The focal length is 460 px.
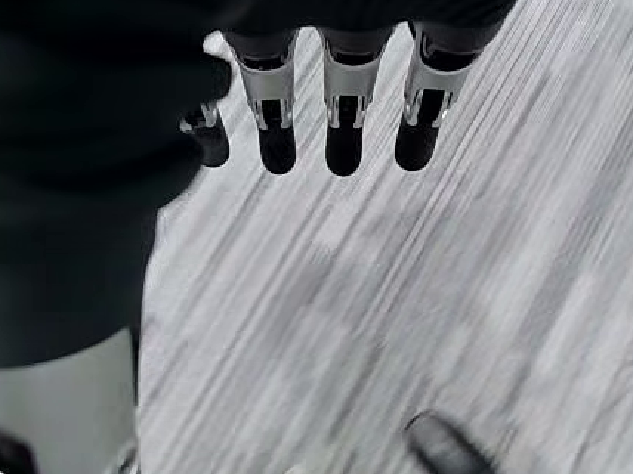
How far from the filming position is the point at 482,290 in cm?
58.4

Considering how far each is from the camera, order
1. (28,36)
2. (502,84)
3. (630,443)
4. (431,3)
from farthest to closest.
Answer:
(502,84), (630,443), (431,3), (28,36)

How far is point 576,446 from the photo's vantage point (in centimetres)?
51.3

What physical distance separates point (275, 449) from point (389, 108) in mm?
498

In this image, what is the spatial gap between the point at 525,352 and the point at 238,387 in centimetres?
36.2

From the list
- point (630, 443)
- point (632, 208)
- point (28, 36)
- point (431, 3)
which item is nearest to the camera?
point (28, 36)

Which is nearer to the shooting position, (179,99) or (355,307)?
(179,99)

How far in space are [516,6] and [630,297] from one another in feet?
1.44

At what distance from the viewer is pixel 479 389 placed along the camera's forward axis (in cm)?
54.9

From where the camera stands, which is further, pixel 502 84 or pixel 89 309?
pixel 502 84

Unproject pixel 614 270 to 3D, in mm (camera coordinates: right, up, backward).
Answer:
(352, -41, -560)

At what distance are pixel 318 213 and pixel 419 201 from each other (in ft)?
0.46

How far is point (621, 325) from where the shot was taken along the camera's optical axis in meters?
0.54

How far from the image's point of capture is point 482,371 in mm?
555

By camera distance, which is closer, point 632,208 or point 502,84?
point 632,208

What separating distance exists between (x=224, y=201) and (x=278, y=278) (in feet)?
0.51

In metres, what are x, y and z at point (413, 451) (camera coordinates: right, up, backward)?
(0.114, -0.254, -0.542)

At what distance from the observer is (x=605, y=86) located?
63.4 centimetres

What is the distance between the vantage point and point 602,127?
0.62 meters

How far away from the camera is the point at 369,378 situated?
57.9 cm

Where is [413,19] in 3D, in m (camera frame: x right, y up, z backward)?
(0.020, 0.044, -0.099)

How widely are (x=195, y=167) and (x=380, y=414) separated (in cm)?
54.4

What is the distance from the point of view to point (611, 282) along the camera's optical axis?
0.56m
